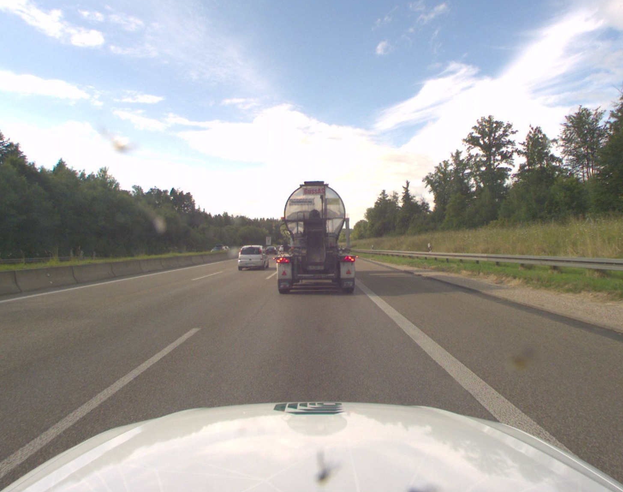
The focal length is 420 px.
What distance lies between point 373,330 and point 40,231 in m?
53.6

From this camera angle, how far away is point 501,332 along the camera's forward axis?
7.02m

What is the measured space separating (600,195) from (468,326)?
50528 mm

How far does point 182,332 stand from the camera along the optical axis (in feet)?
24.2

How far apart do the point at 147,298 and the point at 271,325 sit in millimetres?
6068

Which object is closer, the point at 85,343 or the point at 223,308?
the point at 85,343

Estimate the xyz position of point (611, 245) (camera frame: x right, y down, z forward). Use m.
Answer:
(10.94, -0.02, 15.48)

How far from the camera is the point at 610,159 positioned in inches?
1915

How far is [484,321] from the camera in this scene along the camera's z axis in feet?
26.3

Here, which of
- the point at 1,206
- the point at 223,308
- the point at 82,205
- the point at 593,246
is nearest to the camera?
the point at 223,308

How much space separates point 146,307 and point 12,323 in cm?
280

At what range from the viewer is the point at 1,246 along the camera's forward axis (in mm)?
41567

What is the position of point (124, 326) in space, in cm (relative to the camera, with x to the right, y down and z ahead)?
(-366, 155, 803)

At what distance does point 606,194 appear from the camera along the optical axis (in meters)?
53.5

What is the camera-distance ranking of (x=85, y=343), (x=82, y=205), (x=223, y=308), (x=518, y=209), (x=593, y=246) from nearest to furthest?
(x=85, y=343), (x=223, y=308), (x=593, y=246), (x=82, y=205), (x=518, y=209)

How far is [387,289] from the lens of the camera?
553 inches

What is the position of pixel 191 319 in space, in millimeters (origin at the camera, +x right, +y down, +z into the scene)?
(-2531, 1515, 8650)

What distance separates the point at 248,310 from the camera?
386 inches

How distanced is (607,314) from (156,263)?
82.6 feet

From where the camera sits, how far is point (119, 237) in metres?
68.5

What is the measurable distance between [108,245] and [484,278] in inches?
2412

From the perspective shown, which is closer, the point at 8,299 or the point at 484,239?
the point at 8,299
